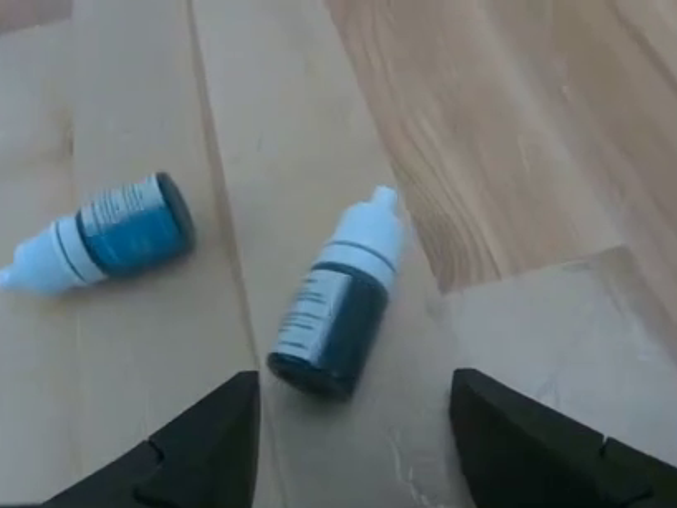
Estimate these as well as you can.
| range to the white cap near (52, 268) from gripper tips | 7.4 cm |
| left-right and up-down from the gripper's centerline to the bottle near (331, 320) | 0.6 cm left and 1.6 cm up |
